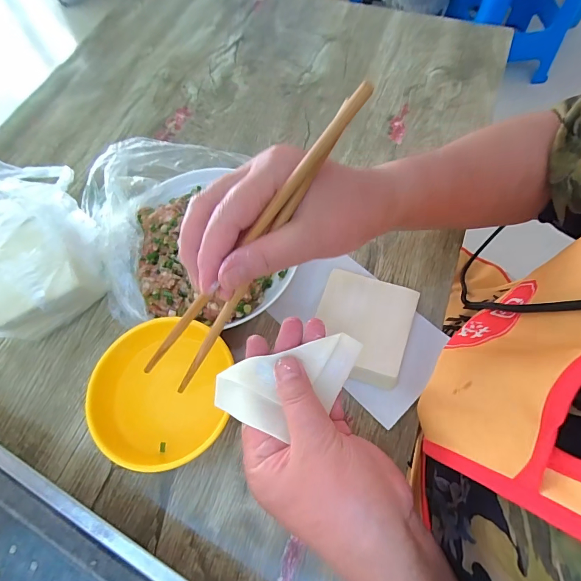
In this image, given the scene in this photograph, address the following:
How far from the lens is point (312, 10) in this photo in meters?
0.54

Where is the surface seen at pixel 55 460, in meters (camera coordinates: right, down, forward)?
(-0.197, 0.142, 0.306)

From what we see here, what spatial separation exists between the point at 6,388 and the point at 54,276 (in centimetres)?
12.7

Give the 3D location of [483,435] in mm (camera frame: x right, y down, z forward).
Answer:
(104, 78, 197)

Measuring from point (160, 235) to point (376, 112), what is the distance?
31.0cm

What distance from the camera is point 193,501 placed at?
0.29 meters

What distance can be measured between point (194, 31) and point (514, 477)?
0.64m

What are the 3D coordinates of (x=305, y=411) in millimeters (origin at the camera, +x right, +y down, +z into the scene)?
(9, 70, 210)

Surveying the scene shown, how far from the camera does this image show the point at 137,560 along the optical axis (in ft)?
0.78

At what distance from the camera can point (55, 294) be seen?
0.30 meters

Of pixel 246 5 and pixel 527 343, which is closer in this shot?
pixel 527 343

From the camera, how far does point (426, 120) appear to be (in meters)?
0.45

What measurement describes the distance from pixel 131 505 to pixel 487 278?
0.49 meters

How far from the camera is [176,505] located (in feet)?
0.95

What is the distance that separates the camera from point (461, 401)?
217mm

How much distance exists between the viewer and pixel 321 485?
0.19m

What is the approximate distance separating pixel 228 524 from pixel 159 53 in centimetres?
58.9

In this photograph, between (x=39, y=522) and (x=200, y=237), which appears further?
(x=39, y=522)

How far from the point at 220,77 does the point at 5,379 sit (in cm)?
44.1

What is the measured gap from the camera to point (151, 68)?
0.51 meters

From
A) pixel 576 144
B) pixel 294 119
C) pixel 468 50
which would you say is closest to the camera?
pixel 576 144

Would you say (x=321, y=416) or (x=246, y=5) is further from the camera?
(x=246, y=5)

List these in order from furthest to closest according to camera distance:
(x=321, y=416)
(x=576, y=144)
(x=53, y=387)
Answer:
(x=53, y=387) → (x=576, y=144) → (x=321, y=416)
